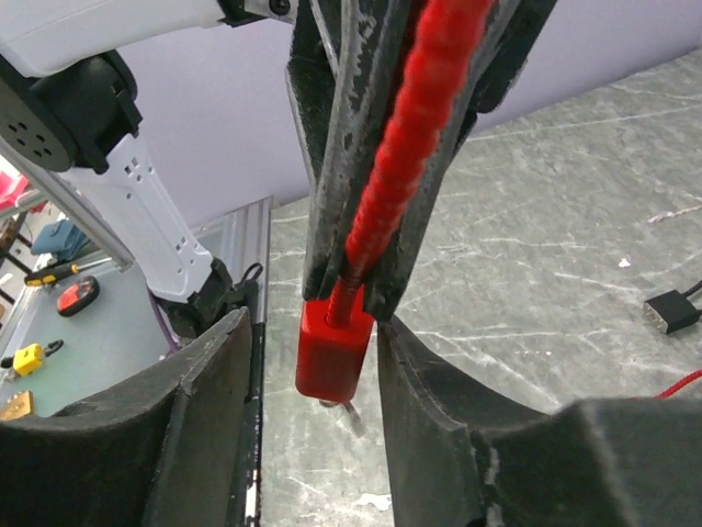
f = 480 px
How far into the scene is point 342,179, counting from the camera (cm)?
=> 7.5 cm
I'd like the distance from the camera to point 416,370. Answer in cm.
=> 9.5 cm
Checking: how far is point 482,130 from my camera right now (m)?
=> 0.766 m
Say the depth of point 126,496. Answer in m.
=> 0.060 m
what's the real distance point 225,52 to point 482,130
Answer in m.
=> 0.409 m
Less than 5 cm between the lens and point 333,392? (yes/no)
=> No
